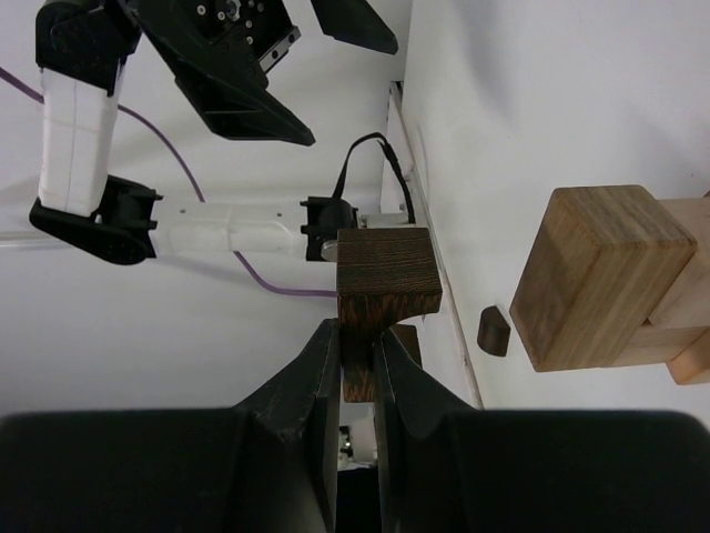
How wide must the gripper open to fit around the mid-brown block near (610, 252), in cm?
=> Around 4.1 cm, I'd say.
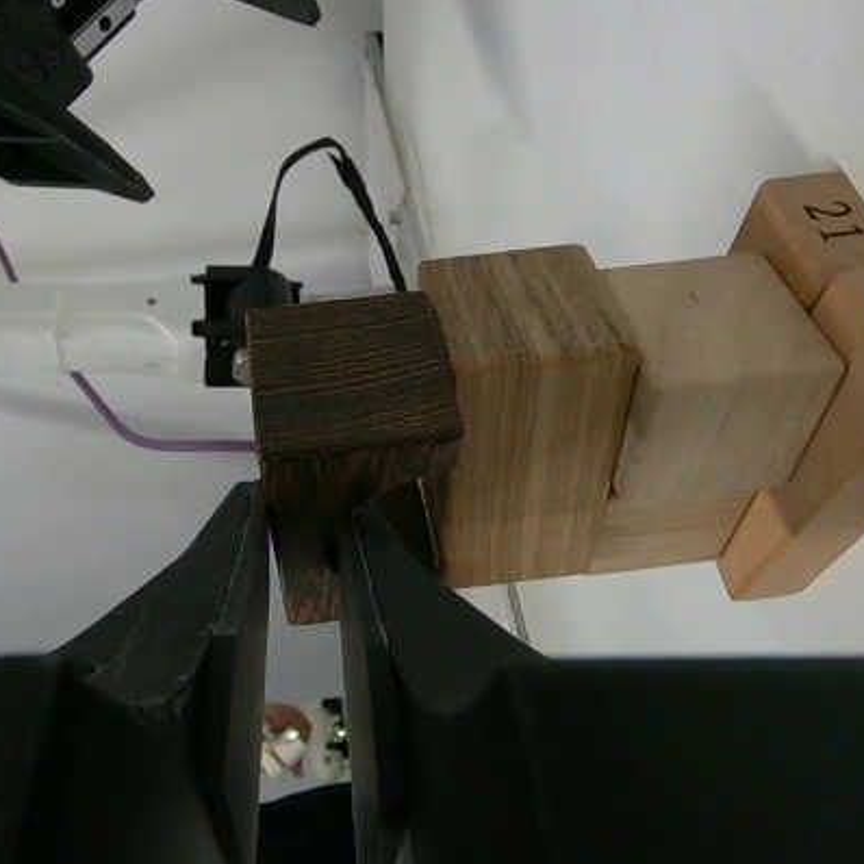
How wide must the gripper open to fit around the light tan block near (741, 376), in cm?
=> Around 3.0 cm, I'd say.
